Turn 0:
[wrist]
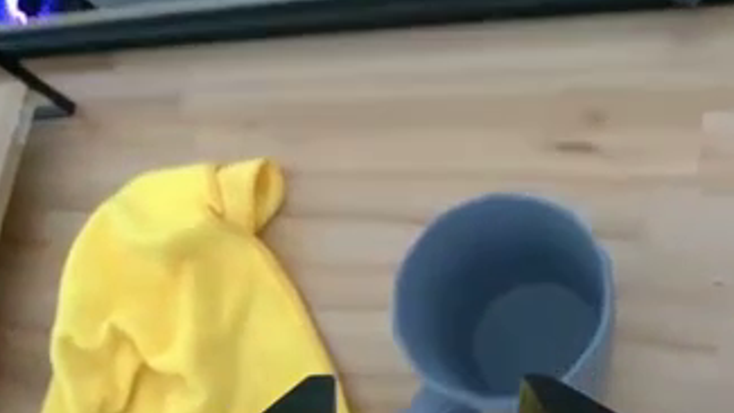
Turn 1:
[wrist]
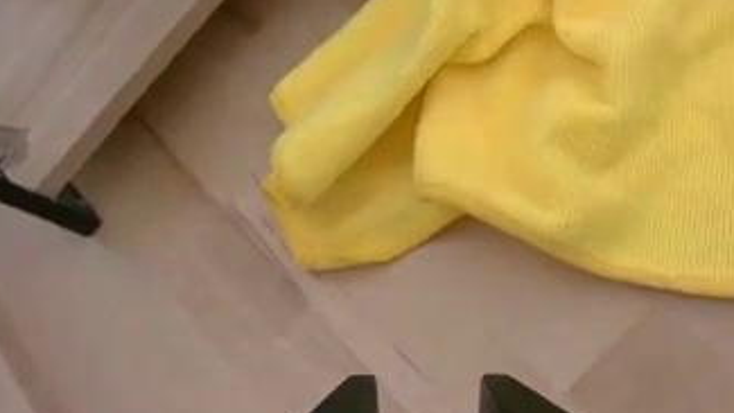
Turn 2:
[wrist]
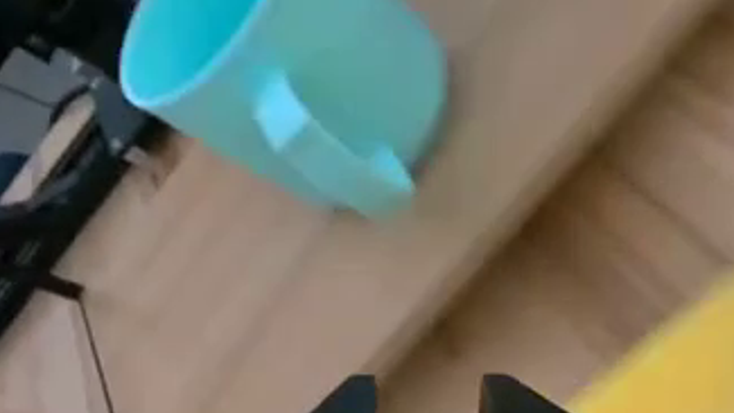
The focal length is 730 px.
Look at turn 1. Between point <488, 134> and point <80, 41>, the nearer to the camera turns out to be point <488, 134>.
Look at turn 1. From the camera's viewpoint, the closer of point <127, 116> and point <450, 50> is point <450, 50>.
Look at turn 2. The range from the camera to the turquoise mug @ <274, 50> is 0.213 m.
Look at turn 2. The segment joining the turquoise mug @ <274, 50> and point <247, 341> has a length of 0.131 m.
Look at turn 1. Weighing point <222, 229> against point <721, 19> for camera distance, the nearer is point <721, 19>.
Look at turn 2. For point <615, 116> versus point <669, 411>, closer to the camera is point <669, 411>.
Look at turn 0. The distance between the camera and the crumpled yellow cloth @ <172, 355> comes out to 0.411 m.
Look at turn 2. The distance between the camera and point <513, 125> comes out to 0.249 m.
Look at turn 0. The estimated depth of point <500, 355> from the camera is 0.365 m.
